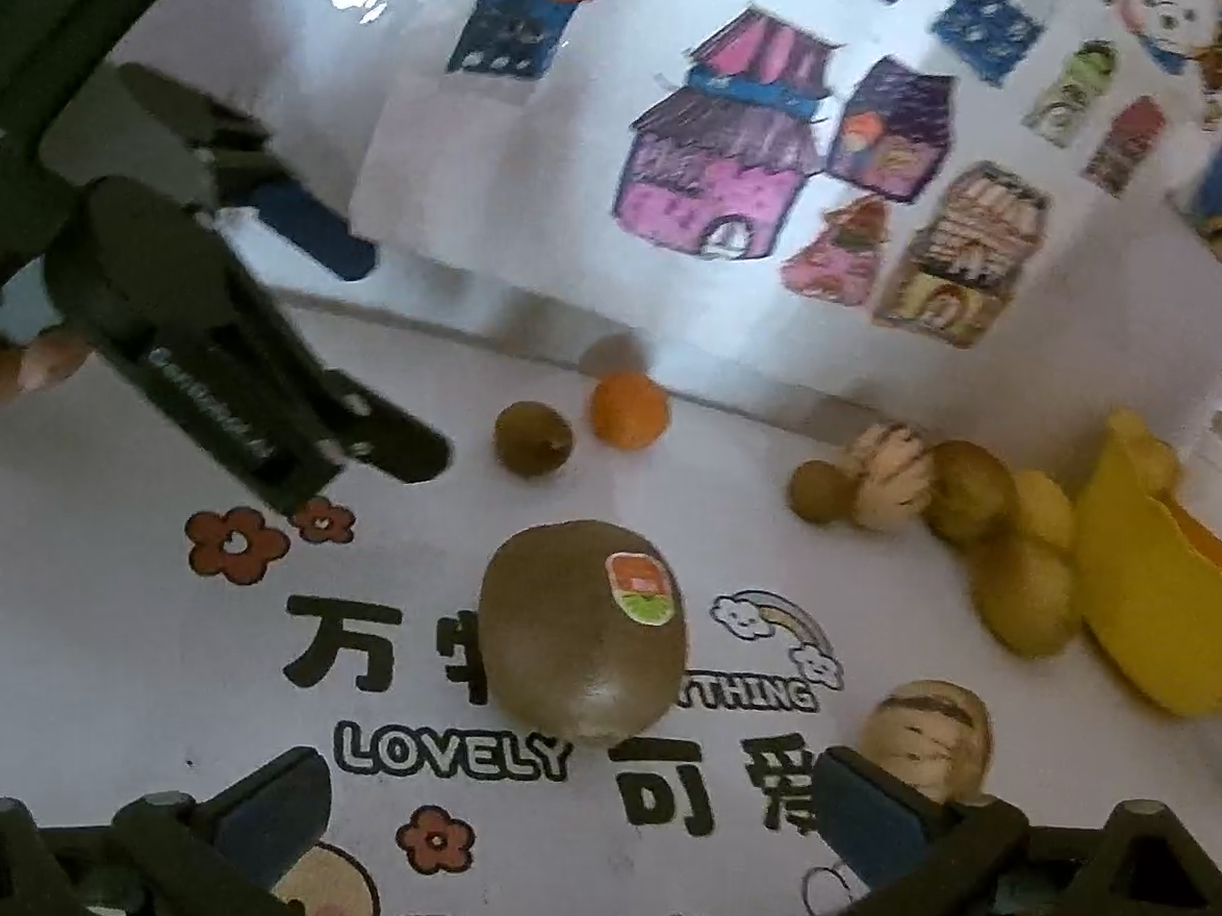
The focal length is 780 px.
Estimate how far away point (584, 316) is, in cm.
33.5
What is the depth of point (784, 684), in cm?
26.8
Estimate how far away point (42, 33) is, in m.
0.09
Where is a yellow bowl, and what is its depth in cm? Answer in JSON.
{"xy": [1166, 614], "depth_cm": 33.0}
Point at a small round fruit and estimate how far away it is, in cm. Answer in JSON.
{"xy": [530, 435], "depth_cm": 27.9}
